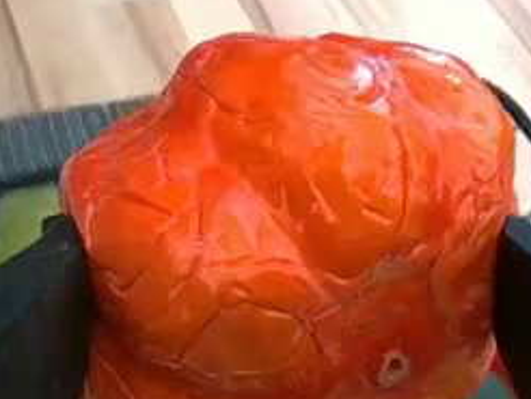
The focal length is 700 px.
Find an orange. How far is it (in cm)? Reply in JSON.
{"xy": [292, 199], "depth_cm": 8.6}
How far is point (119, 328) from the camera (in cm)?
9.1
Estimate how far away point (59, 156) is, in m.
0.34
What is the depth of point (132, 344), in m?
0.09
